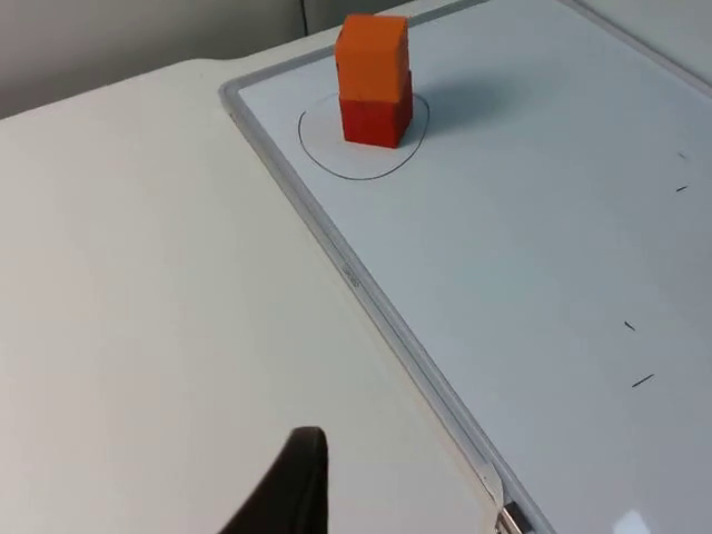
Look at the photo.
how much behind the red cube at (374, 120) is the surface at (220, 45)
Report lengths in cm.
21.6 centimetres
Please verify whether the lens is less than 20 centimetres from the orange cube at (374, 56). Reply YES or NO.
NO
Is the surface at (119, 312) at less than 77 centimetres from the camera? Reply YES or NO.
YES
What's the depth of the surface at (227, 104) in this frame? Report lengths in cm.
67.7 centimetres
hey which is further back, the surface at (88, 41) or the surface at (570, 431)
The surface at (88, 41)
